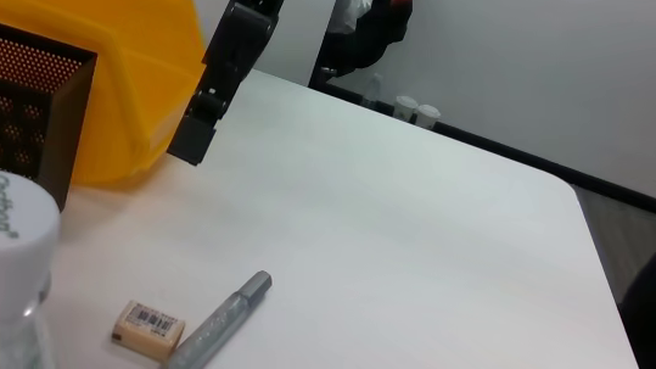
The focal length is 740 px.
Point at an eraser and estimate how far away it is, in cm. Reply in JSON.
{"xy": [146, 331], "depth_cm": 37.3}
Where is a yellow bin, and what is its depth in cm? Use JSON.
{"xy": [135, 126], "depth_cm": 46.5}
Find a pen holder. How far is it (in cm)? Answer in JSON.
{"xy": [5, 110], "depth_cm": 37.0}
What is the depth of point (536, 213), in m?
0.666
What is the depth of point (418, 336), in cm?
45.2
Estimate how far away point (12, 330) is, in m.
0.156
